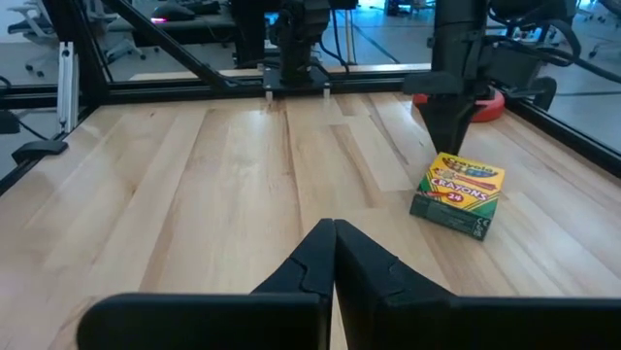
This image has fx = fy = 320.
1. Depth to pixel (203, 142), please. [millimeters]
452 mm, roughly.
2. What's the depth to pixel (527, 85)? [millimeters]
Around 325 mm.
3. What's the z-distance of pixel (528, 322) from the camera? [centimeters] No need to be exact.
About 3 cm.
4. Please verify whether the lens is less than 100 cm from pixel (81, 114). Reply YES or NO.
YES.
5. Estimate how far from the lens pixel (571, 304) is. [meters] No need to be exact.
It's about 0.03 m away.
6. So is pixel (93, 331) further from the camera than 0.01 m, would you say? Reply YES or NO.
YES.
